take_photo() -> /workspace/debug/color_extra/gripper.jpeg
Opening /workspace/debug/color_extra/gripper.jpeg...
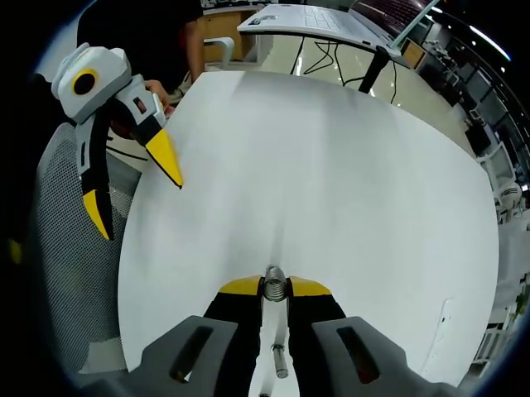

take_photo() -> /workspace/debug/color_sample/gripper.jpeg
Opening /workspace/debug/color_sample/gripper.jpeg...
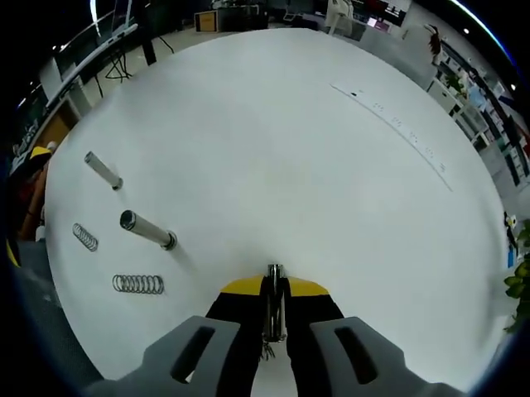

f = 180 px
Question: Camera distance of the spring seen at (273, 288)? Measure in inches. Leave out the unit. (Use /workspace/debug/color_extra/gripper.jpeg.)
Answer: 4.2

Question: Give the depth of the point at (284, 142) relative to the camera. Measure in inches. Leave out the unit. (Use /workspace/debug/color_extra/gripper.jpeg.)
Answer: 9.7

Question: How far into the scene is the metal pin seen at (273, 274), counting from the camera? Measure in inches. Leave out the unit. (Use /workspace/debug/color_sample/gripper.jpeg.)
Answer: 4.7

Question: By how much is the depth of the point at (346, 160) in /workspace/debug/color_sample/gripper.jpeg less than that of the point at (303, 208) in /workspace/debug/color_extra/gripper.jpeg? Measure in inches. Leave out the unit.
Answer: 1.4

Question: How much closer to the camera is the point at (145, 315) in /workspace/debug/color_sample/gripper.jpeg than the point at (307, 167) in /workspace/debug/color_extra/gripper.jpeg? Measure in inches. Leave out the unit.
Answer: 5.4

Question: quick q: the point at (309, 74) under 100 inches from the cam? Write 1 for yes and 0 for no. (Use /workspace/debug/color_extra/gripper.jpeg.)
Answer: 1

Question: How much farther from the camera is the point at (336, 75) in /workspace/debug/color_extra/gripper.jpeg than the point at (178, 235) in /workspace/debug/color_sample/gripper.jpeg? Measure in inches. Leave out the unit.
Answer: 57.6

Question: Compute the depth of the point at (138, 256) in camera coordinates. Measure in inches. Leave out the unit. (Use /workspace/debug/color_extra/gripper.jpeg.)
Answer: 7.2

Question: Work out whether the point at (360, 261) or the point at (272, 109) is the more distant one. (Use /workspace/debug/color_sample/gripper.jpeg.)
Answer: point at (272, 109)

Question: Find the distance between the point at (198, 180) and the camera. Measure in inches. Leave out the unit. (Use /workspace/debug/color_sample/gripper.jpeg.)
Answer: 6.0

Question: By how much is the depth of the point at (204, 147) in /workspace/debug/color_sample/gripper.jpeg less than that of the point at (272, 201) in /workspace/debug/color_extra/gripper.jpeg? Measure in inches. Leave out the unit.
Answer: 1.9

